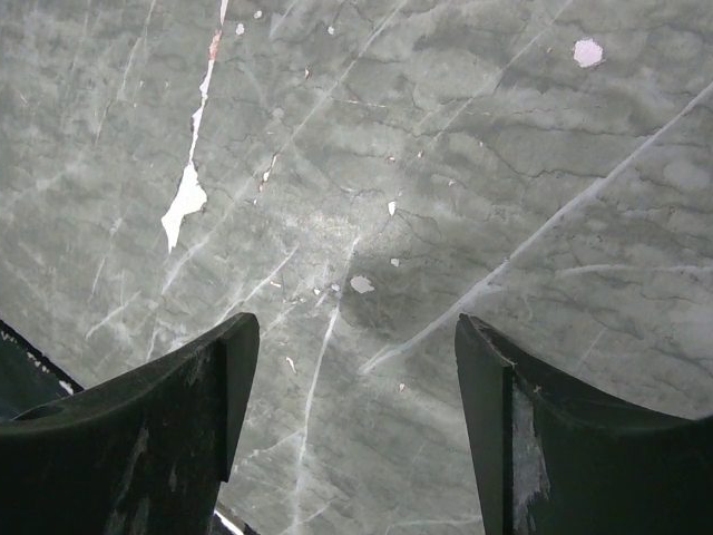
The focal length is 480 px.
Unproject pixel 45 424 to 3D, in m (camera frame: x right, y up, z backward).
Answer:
(-0.043, -0.022, -0.069)

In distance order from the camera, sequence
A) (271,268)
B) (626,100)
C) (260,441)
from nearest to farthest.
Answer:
(626,100), (271,268), (260,441)

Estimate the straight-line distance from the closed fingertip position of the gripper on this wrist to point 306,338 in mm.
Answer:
39

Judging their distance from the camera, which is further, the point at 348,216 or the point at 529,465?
the point at 348,216

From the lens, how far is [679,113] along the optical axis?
0.375 ft

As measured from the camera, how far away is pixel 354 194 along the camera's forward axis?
16.0 centimetres

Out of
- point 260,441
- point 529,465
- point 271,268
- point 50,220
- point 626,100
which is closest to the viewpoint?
point 529,465

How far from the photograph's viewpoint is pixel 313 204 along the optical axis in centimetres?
16.8

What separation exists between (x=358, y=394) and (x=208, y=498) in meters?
0.08

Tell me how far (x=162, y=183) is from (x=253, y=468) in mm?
127

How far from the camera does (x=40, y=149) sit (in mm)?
230

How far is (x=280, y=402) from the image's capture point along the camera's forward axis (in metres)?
0.20

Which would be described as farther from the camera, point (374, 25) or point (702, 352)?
point (374, 25)

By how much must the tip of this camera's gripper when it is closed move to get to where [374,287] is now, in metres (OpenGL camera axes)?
(0.006, 0.011, -0.014)

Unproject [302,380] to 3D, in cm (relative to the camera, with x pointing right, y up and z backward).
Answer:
(-2.1, -4.4, -18.7)

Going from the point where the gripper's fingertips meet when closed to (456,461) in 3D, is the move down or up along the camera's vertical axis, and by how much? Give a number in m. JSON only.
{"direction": "down", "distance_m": 0.049}

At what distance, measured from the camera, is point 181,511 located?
0.09 m

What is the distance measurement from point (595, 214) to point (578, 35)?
0.05 m

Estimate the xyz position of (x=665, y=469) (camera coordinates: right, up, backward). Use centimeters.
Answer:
(3.1, -2.0, -4.7)

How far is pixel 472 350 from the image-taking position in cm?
12.1

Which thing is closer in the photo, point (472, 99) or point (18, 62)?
point (472, 99)

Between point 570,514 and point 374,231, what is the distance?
0.353 ft

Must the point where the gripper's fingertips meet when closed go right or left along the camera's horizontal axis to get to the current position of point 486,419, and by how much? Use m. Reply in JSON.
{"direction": "right", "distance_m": 0.029}

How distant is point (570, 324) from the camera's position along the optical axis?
0.449ft

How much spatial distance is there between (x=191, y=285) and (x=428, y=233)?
0.11 metres

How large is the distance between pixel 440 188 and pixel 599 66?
2.08 inches

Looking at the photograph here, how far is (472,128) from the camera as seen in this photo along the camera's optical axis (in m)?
0.14
